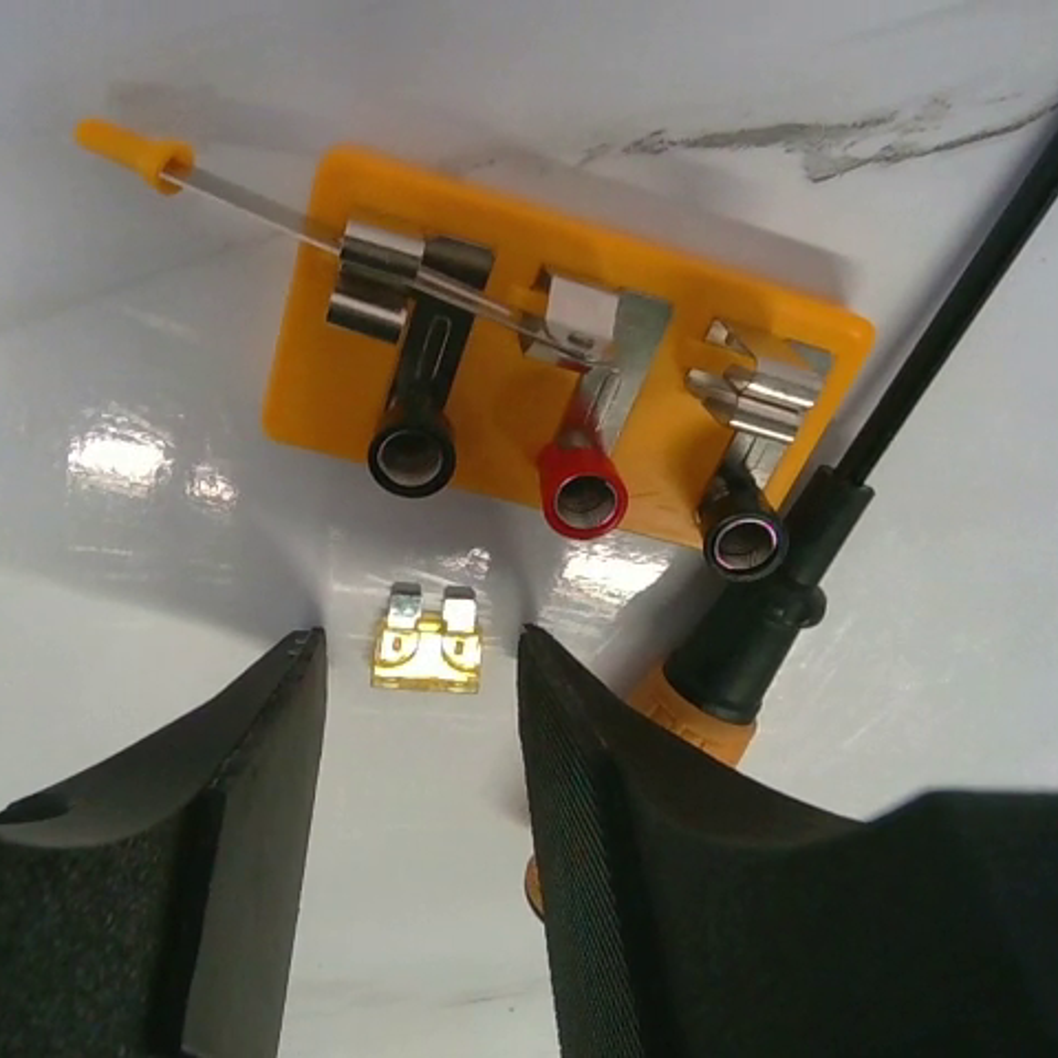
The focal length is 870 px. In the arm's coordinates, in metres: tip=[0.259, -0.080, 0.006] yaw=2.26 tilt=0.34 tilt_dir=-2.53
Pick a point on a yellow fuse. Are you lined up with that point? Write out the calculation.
Yellow fuse: at (428, 651)
Going straight down, the gripper lands at: (384, 636)
Offset right in the image ≈ 0.007 m
Offset up in the image ≈ -0.004 m
Image right, in the arm's axes = (cos(yaw), sin(yaw)) = (cos(2.26), sin(2.26)) = (-0.636, 0.772)
Image up, in the arm's axes = (-sin(yaw), cos(yaw)) = (-0.772, -0.636)
Move = offset right · image right + offset up · image up = 0.007 · (-0.636, 0.772) + (-0.004) · (-0.772, -0.636) = (-0.001, 0.008) m
Target = tip + move = (0.259, -0.080) + (-0.001, 0.008) = (0.258, -0.072) m
Length of the move = √((-0.001)² + 0.008²) = 0.008 m
Lined up (within 0.02 m)? 0.008 < 0.02, so yes
